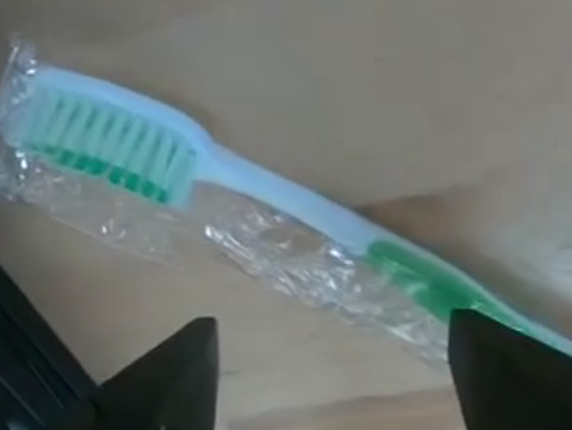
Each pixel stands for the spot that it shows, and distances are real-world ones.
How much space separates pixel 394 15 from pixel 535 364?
0.176ft

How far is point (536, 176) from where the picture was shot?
3.96 inches

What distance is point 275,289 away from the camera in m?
0.131

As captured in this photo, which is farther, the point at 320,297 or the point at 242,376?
the point at 242,376

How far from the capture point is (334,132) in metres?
0.103

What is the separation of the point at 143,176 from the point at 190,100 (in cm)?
1.6

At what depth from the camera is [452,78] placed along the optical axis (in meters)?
0.093

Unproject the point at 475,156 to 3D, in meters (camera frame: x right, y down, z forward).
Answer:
(0.033, -0.010, 0.101)

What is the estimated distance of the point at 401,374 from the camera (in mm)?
142

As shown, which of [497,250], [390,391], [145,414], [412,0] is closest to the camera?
[145,414]

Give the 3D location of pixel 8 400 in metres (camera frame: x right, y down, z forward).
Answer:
(-0.071, 0.047, 0.149)

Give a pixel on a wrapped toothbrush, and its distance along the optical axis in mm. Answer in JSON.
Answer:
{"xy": [246, 217], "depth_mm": 119}

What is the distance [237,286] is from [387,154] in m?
0.049

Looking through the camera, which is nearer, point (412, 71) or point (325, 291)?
point (412, 71)

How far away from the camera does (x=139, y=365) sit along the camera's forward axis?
0.076 metres

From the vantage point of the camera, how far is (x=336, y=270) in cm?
12.4

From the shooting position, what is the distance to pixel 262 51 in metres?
0.096

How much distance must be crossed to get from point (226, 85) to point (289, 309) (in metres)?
0.057
